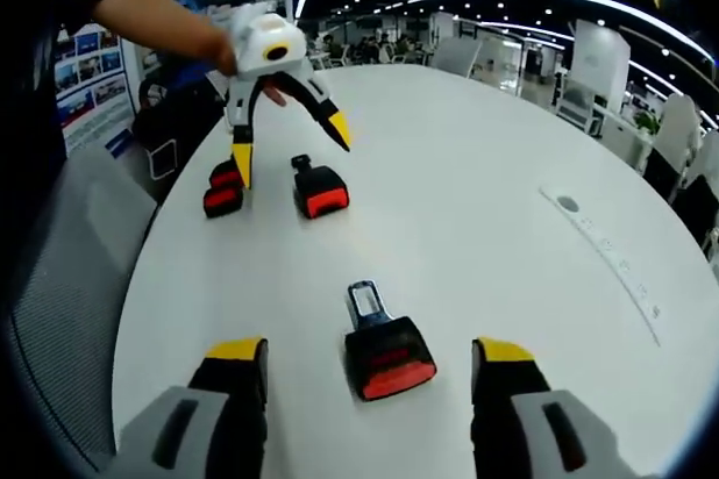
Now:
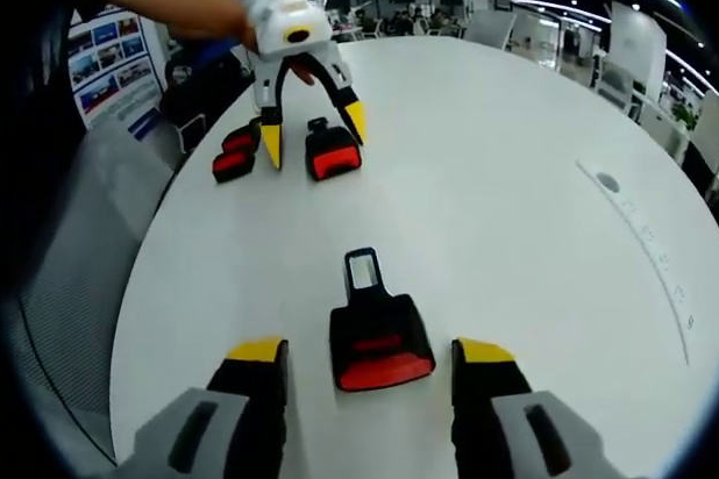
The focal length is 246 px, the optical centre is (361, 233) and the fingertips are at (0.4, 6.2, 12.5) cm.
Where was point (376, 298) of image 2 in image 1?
[380, 322]
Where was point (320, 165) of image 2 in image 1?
[312, 205]
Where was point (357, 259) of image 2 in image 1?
[359, 291]
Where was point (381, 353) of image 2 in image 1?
[392, 364]
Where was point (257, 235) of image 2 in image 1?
[255, 270]
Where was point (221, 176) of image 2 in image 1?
[212, 211]
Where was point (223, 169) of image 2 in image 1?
[215, 205]
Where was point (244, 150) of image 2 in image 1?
[233, 186]
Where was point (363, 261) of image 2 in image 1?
[364, 291]
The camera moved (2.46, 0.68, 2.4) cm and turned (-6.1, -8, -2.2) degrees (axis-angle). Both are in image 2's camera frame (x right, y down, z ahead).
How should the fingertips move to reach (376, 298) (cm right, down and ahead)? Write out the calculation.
In image 1: (380, 322)
Lens distortion: small
Corrected for the turn = (380, 322) rotated by (6.1, 8, 2.2) degrees = (411, 296)
Shift in x = 411 - 376 = 35 px
Pixels from centre = 411 - 361 = 50 px
Depth = (focal length * move right - pixels from centre * move ahead) / shift = (246 * 2.46 - 50 * 2.4) / 35 = (605.16 - 120) / 35 = 485.16 / 35 = 13.9 cm
Right of the camera = (x - centre x) * depth / focal length = (376 - 361) * 13.9 / 246 = 0.8 cm
Down from the camera = (y - centre y) * depth / focal length = (298 - 233) * 13.9 / 246 = 3.7 cm
Offset = (right, down, depth) - fingertips = (0.8, 3.7, 13.9) - (0.4, 6.2, 12.5) = (0.4, -2.5, 1.4) cm
If I closed now, would that point be between the fingertips? no
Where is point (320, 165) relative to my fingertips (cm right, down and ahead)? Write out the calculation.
In image 1: (312, 205)
Lens distortion: small
Corrected for the turn = (312, 205) rotated by (6.1, 8, 2.2) degrees = (348, 178)
Shift in x = 348 - 320 = 28 px
Pixels from centre = 348 - 361 = -13 px
Depth = (focal length * move right - pixels from centre * move ahead) / shift = (246 * 2.46 - (-13) * 2.4) / 28 = (605.16 - (-31.2)) / 28 = 636.36 / 28 = 22.7 cm
Right of the camera ≈ -3.9 cm
Down from the camera ≈ -6.5 cm
Offset = (right, down, depth) - fingertips = (-3.9, -6.5, 22.7) - (0.4, 6.2, 12.5) = (-4.3, -12.7, 10.2) cm
If I closed now, would that point be between the fingertips? no
